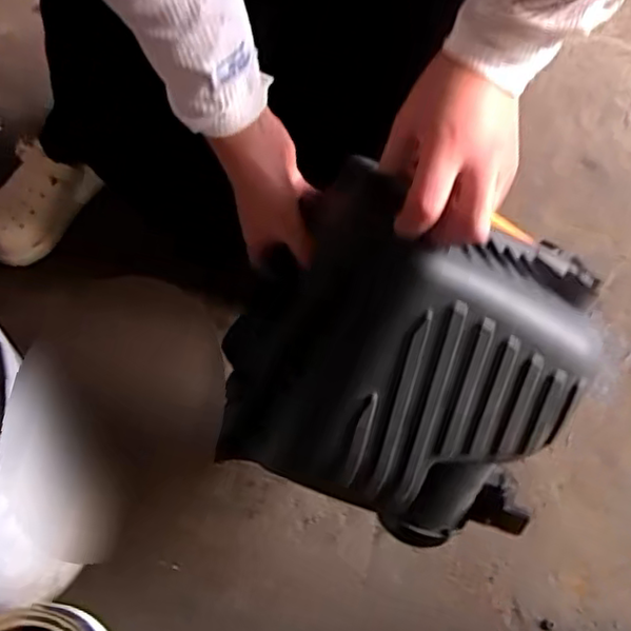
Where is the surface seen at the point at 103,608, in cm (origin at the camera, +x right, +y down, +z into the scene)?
(-23.1, 31.9, 67.7)

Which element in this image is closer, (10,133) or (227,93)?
(227,93)

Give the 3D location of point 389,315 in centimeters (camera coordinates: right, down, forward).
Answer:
(4.9, 0.1, 45.4)

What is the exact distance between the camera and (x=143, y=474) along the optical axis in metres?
0.793

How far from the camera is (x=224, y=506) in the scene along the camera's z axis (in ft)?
2.516

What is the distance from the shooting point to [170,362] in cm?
86.0

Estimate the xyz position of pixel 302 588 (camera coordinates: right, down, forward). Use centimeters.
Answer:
(-1.4, 31.4, 73.3)

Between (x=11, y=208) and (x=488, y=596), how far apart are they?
30.10 inches

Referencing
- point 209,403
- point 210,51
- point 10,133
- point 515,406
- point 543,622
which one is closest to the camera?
point 210,51

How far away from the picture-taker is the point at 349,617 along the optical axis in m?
0.727

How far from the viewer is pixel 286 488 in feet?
2.539

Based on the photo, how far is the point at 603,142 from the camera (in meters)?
1.116

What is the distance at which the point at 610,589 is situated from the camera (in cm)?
77.0

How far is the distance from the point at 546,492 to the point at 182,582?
45.4 cm

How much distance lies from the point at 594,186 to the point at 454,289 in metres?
0.738

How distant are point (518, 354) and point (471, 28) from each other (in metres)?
0.209

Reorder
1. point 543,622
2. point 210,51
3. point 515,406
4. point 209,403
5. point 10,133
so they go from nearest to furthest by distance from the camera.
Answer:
point 210,51, point 515,406, point 543,622, point 209,403, point 10,133

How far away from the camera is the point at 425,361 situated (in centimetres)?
45.5

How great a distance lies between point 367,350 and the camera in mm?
460

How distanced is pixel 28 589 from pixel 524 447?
482mm

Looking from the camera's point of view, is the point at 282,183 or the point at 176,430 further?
the point at 176,430

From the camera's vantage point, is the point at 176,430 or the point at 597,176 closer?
the point at 176,430

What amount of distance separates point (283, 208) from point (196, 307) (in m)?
0.434
